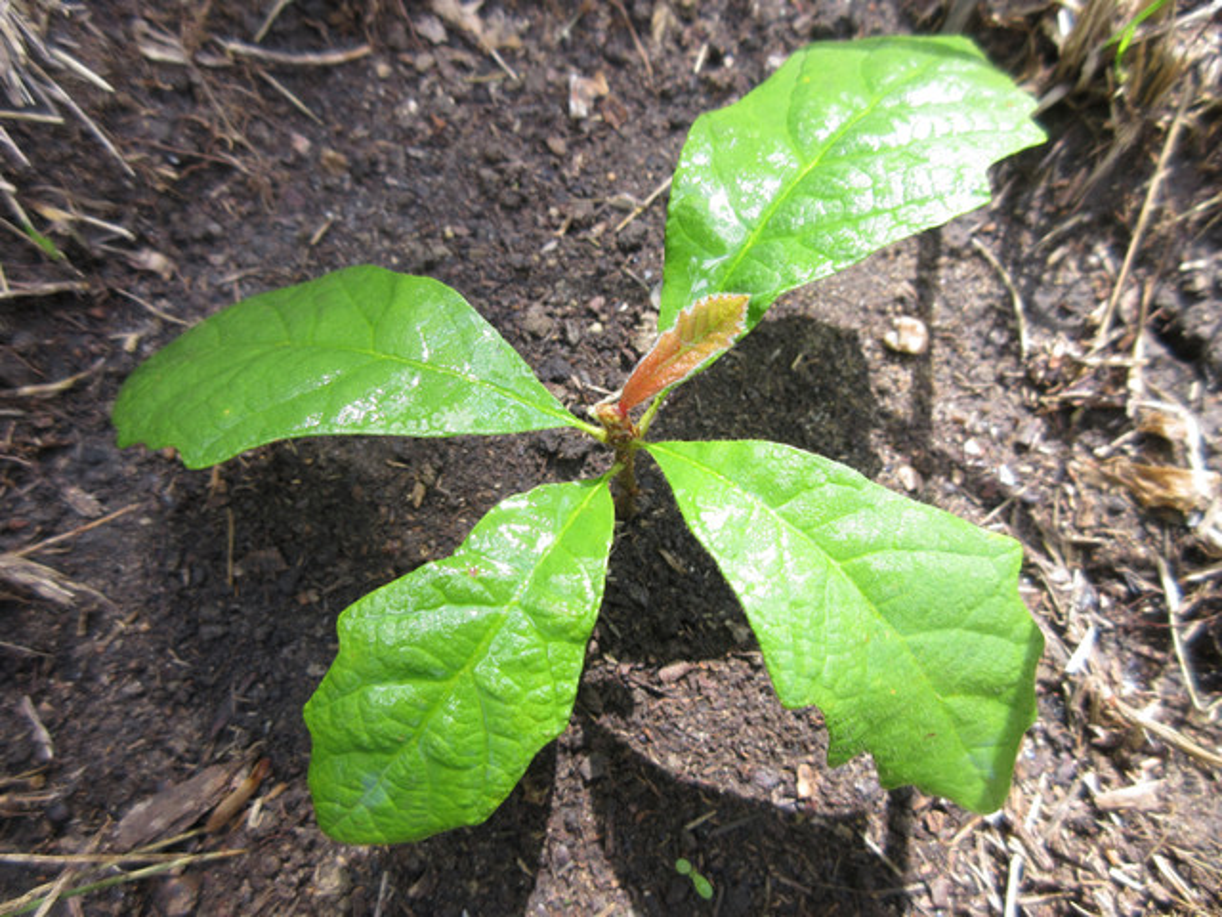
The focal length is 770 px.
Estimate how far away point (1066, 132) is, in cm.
15.7
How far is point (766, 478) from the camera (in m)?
0.111
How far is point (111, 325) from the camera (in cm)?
13.7
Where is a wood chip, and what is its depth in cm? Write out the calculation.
Location: (174, 807)
Opposite edges: (115, 843), (241, 767)
Apparent size = √((241 − 115)² + (843 − 767)²) = 147 px
True size ≈ 2.2 cm
Depth = focal length × true size ÷ apparent size = 770 × 2.2 ÷ 147 = 11.5 cm
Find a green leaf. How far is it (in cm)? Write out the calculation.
Location: (333, 369)
Opposite edges: (123, 388), (520, 358)
Apparent size = √((520 − 123)² + (388 − 358)²) = 398 px
True size ≈ 6.1 cm
Depth = focal length × true size ÷ apparent size = 770 × 6.1 ÷ 398 = 11.8 cm
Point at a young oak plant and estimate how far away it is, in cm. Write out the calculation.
Location: (749, 505)
Opposite edges: (306, 711), (1039, 138)
Apparent size = √((1039 − 306)² + (711 − 138)²) = 930 px
True size ≈ 13.3 cm
Depth = focal length × true size ÷ apparent size = 770 × 13.3 ÷ 930 = 11.0 cm
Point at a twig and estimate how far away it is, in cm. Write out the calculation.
Location: (1142, 220)
Opposite edges: (1095, 352), (1190, 86)
Apparent size = √((1190 − 1095)² + (352 − 86)²) = 282 px
True size ≈ 5.4 cm
Depth = focal length × true size ÷ apparent size = 770 × 5.4 ÷ 282 = 14.7 cm
